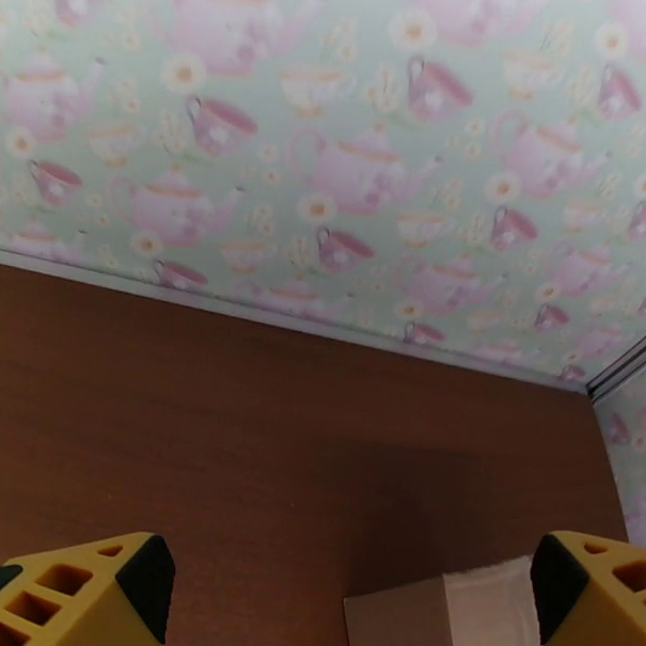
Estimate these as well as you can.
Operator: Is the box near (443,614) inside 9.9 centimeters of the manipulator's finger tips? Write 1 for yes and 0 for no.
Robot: 0
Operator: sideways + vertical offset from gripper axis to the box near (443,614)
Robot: 4.9 centimeters to the right, 16.4 centimeters down
